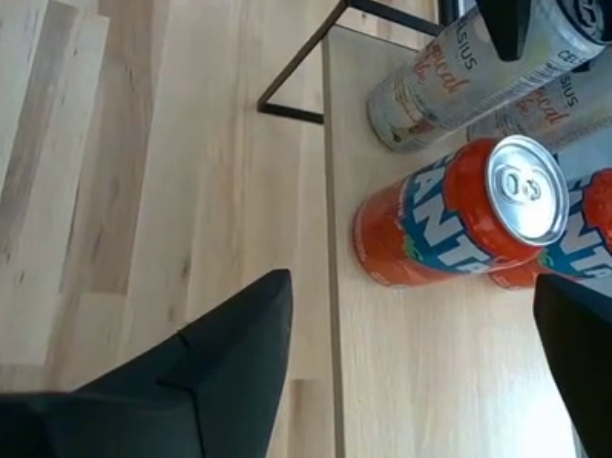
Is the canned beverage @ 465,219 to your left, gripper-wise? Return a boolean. False
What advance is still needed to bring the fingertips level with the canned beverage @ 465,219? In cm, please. Approximately 11.4 cm.
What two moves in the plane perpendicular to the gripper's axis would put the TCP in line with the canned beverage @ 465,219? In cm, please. 2.8 cm to the right and 3.0 cm down.
